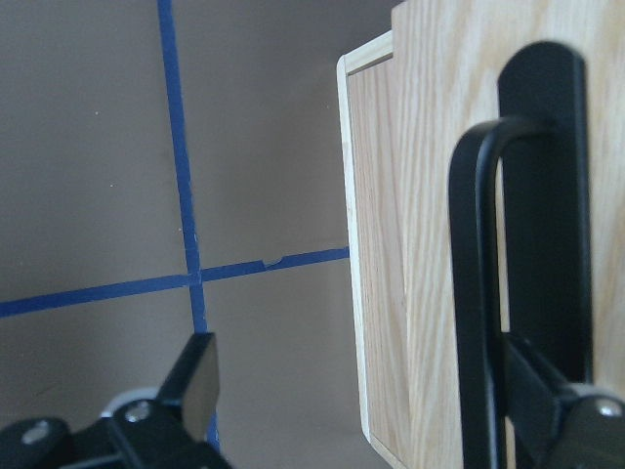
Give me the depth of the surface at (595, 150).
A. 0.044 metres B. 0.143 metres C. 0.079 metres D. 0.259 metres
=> B
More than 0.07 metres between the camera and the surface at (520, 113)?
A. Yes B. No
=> A
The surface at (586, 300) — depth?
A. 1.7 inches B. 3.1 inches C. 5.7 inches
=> C
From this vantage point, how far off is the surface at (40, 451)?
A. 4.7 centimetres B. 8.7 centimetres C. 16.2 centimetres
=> B
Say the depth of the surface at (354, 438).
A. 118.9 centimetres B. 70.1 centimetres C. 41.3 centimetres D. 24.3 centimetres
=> C
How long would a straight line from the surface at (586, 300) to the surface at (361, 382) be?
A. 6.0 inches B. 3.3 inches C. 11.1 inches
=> C
